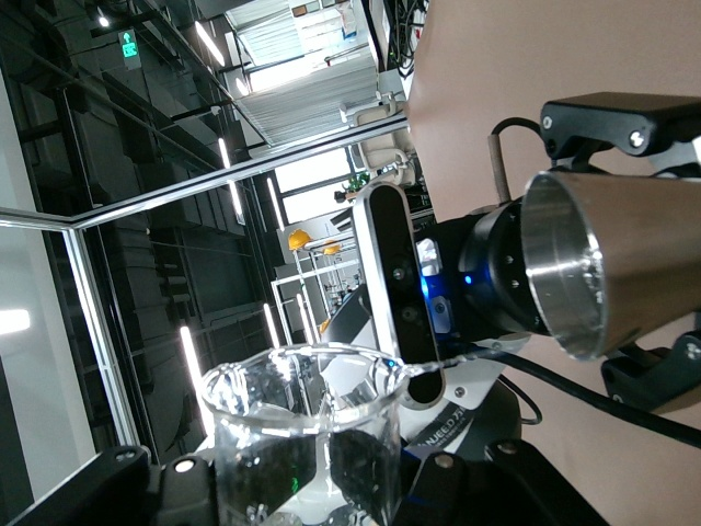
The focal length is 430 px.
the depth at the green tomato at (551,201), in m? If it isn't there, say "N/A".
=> N/A
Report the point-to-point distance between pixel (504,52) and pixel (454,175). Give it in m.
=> About 0.42 m apart.
